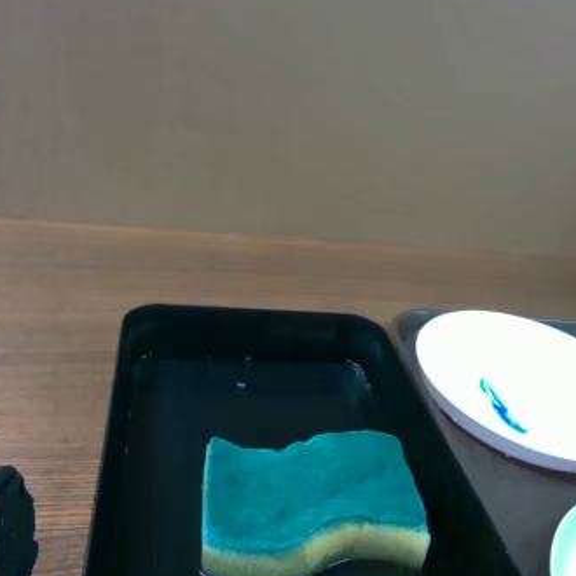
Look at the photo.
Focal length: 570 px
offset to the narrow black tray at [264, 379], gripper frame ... left: 0.035 m, down: 0.158 m, forward: 0.265 m
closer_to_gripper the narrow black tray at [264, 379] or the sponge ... the sponge
